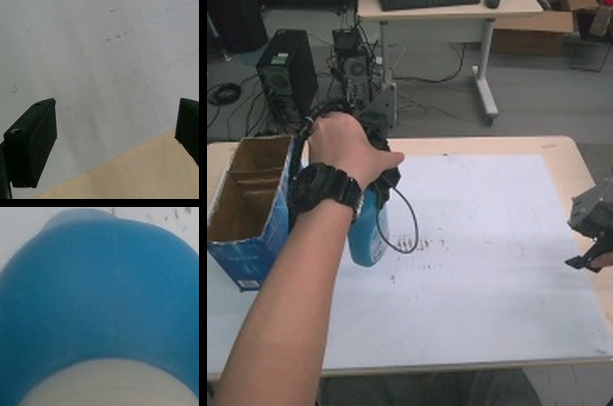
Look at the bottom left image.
Operator: The bottle at pixel (102,308) closer than 3.1 cm to the lens? Yes or no?
Robot: No
Operator: Straight-line distance, the bottle at pixel (102,308) to point (163,309)? Reply in plain English.
Robot: About 1.3 cm, straight-line.
Operator: What distance is point (67,277) from the camera at? Reply in plain English.
Robot: Its depth is about 7.5 cm.
Operator: Depth of point (144,301) from the viewer? Reply in plain English.
Robot: Estimated at 7.6 cm.
Operator: Distance of point (156,289) from the lens? Reply in plain English.
Robot: Looks like 7.8 cm.
